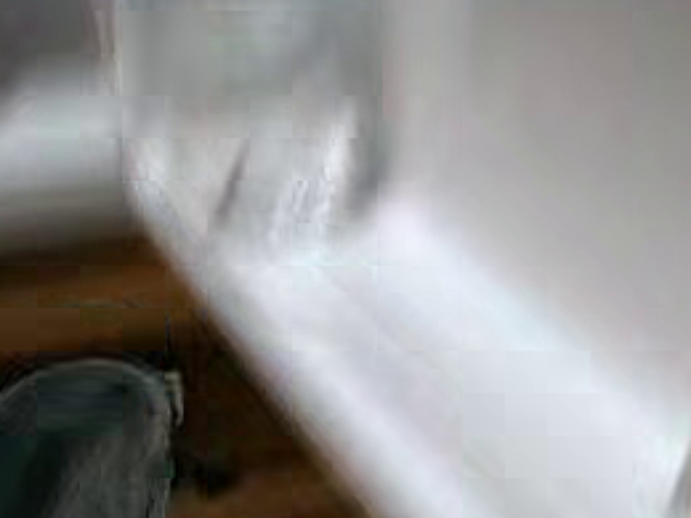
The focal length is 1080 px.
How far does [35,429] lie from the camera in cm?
8.1

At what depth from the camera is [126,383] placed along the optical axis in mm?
94

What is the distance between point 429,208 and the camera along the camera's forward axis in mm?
346

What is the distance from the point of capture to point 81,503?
78mm

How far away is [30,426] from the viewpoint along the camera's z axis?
0.268 ft

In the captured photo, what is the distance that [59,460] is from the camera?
0.256 ft

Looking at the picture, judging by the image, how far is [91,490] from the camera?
80mm
